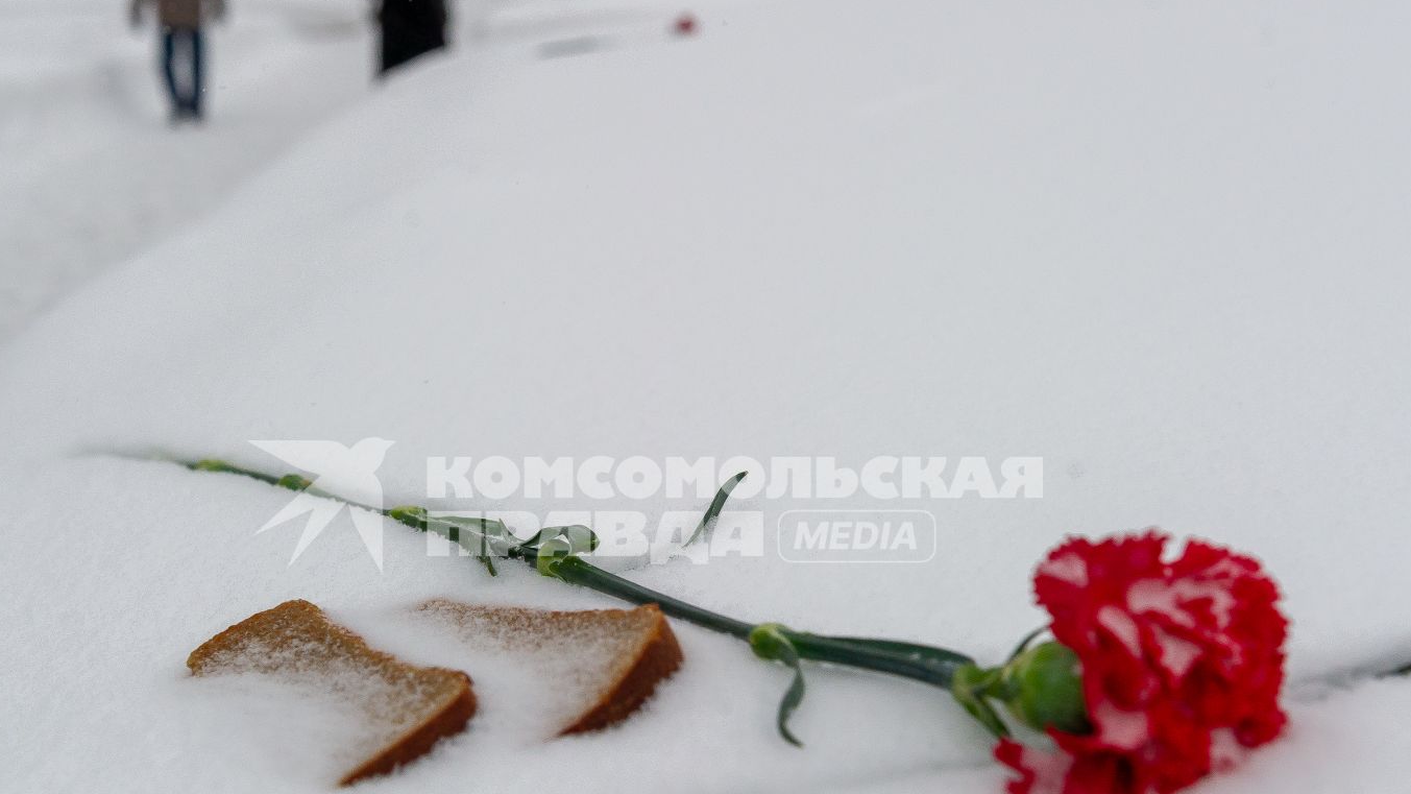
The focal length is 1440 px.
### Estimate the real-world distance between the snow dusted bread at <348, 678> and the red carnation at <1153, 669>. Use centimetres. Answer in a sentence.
The straight-line distance between the snow dusted bread at <348, 678> and the red carnation at <1153, 669> is 21.4 centimetres.

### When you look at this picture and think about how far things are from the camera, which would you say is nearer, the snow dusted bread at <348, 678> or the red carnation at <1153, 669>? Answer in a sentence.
When the snow dusted bread at <348, 678> and the red carnation at <1153, 669> are compared by distance to the camera, the closer is the red carnation.

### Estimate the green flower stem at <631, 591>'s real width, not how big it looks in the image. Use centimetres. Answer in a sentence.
Side to side, the width of the green flower stem at <631, 591> is about 0.6 centimetres.

